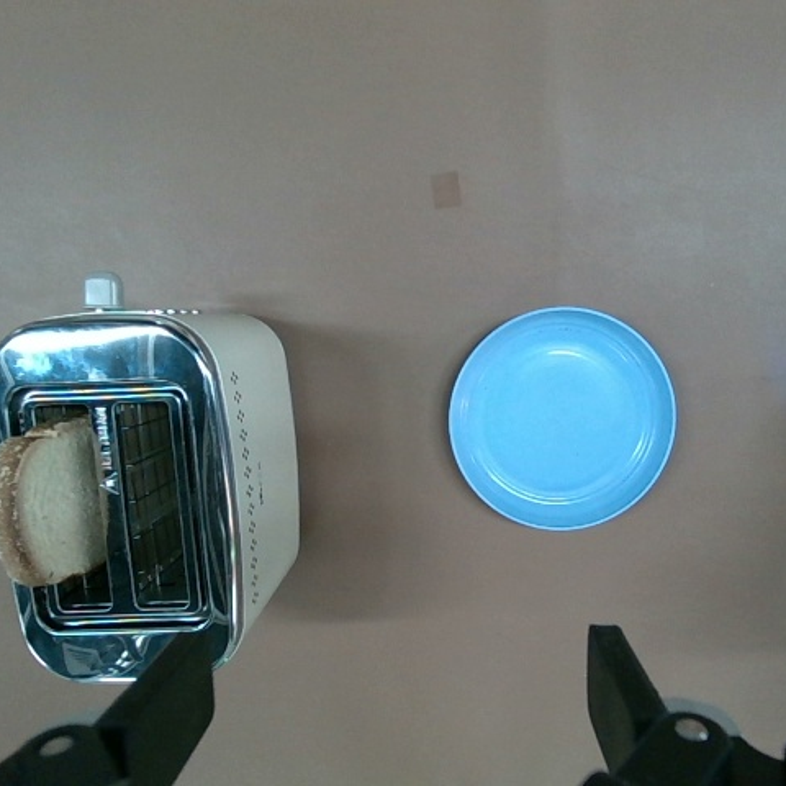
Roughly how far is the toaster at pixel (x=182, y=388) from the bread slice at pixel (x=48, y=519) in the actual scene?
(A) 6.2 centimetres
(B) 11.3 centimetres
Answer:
(B)
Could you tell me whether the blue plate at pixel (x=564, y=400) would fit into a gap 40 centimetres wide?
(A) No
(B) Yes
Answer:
(B)
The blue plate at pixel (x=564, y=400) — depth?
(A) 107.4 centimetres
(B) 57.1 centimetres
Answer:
(B)
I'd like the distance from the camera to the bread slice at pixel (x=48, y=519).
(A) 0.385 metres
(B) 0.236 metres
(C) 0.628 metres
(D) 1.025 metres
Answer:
(A)
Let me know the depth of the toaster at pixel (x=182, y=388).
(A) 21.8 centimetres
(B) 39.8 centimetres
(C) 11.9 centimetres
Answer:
(B)
